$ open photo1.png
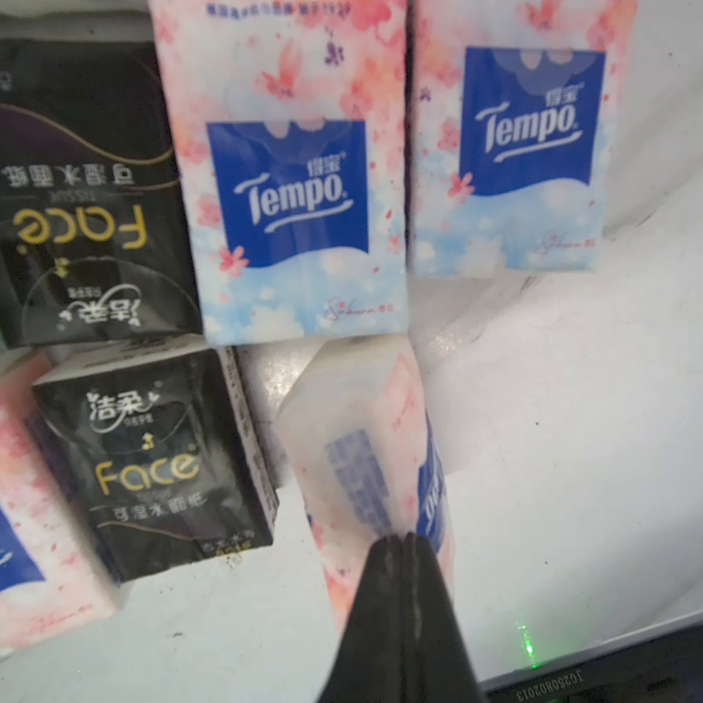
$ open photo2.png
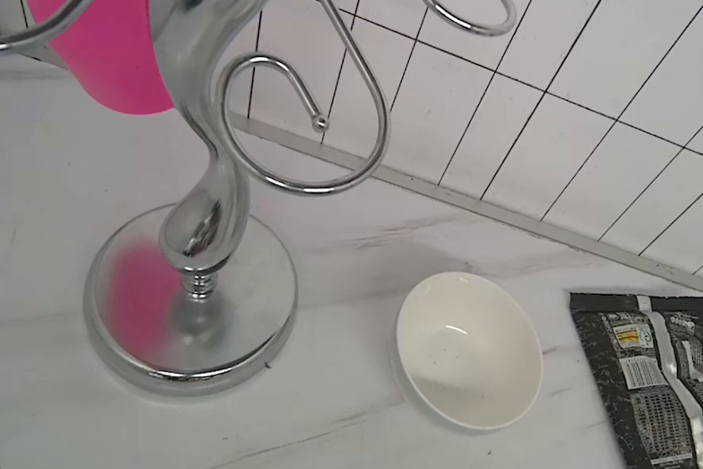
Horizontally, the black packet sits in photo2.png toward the right.
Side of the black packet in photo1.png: left.
